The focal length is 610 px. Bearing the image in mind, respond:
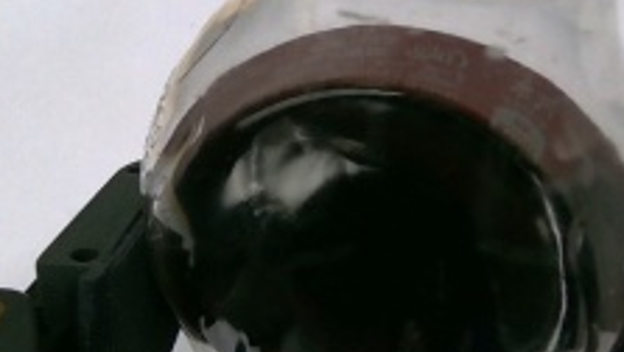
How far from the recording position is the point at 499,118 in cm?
6.4

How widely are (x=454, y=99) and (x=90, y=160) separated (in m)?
0.163

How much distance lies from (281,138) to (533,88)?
0.090ft

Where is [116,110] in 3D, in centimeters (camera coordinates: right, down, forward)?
(-6.8, -2.3, 21.3)

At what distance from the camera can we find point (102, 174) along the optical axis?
19.8 centimetres

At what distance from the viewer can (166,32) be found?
235 millimetres

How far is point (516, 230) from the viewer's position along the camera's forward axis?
6.5cm

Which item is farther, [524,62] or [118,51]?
[118,51]

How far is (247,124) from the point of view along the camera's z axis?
0.069m

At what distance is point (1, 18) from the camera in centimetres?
23.8

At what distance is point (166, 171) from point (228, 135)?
0.49 inches

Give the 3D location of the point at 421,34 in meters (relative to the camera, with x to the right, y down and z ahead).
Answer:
(0.011, -0.015, 0.063)

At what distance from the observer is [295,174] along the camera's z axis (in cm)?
6.7

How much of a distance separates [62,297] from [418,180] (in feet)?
0.146

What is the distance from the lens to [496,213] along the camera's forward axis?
0.212 ft

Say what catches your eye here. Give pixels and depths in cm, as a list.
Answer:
- bottle (373, 275): 6.6 cm

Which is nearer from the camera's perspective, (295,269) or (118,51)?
(295,269)
